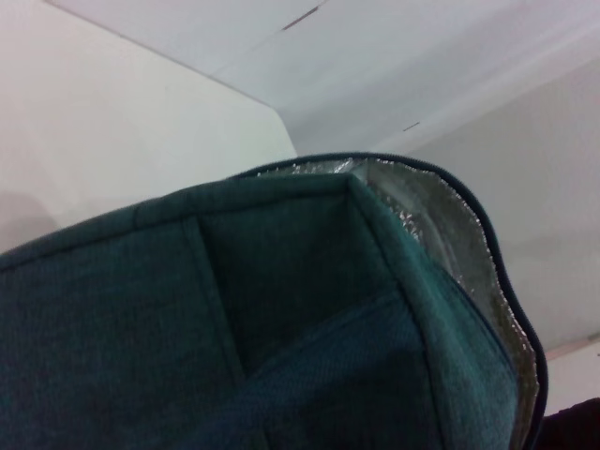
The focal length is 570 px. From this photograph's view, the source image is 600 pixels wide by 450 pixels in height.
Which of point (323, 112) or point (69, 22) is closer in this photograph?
point (69, 22)

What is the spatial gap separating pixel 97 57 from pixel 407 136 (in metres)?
0.945

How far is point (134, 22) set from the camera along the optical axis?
49.4 centimetres

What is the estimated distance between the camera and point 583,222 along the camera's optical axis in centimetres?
136.4

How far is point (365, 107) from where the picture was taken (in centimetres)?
97.7

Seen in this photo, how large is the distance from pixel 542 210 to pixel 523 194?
2.28 inches

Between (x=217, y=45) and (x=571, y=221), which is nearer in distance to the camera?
(x=217, y=45)

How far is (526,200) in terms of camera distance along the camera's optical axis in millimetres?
1387

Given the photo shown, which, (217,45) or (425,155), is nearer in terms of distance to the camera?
(217,45)

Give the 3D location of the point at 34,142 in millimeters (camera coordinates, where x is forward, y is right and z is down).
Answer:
(356, -161, -53)

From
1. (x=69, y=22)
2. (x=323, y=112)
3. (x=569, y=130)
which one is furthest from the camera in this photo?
(x=569, y=130)

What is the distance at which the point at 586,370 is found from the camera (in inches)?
56.51

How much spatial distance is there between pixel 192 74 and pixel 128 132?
184 mm

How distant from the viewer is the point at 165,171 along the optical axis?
483 millimetres

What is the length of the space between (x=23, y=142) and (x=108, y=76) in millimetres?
136

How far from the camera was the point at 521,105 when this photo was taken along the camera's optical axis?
1354 millimetres

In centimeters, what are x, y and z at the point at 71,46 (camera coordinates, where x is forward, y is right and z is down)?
(43.6, -16.8, -13.7)

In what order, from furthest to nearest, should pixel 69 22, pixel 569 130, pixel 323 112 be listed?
pixel 569 130 → pixel 323 112 → pixel 69 22

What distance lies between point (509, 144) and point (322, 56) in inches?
32.22

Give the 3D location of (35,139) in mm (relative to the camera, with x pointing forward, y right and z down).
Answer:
(358, -161, -55)

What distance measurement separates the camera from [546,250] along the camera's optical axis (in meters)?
1.396

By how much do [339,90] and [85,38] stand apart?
1.508 ft

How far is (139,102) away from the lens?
491 millimetres
